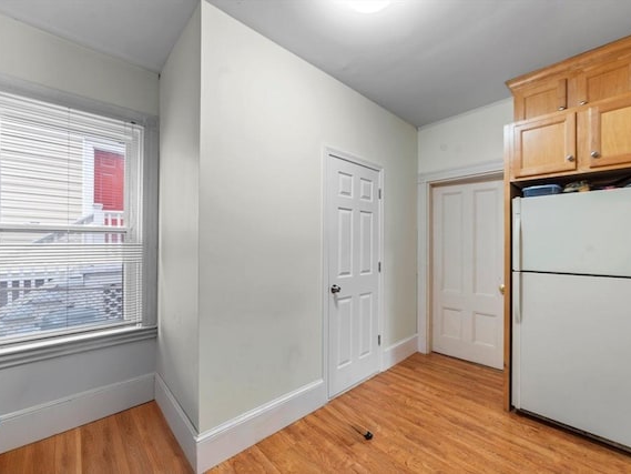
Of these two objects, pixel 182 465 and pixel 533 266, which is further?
pixel 533 266

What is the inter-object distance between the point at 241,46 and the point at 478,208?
273 centimetres

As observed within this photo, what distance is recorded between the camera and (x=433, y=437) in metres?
1.94

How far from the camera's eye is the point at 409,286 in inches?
132

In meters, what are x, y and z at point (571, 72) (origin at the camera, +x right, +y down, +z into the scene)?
(1.90, -1.22, 2.08)

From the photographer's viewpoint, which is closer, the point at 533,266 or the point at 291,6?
the point at 291,6

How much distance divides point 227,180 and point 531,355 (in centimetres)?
248

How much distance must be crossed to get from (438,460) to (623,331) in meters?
1.40

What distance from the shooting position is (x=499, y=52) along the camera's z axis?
2084 millimetres

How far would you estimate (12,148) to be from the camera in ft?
6.43

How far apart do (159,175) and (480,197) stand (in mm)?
3179

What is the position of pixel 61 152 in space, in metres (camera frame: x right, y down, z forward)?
(-1.81, -0.60, 2.13)

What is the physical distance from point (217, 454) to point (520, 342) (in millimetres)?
2225

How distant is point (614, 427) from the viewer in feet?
5.76

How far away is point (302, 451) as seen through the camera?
1836 mm

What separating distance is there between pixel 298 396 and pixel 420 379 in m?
1.31

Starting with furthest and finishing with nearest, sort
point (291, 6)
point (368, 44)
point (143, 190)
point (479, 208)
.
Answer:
point (479, 208) > point (143, 190) > point (368, 44) > point (291, 6)

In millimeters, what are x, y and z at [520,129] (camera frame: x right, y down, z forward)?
(1578, -825, 2168)

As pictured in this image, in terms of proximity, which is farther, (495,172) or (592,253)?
(495,172)

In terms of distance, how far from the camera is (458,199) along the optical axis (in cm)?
326

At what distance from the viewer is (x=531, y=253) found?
2.10 metres

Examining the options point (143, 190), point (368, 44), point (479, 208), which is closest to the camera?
point (368, 44)

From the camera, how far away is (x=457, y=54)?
6.98 ft
